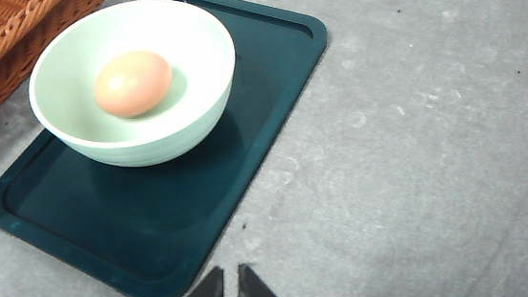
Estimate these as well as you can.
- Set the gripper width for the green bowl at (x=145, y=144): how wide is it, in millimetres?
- 127 millimetres wide.
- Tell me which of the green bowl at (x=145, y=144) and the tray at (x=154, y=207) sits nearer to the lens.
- I'd say the green bowl.
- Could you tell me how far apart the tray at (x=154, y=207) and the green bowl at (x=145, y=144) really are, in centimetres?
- About 6 centimetres.
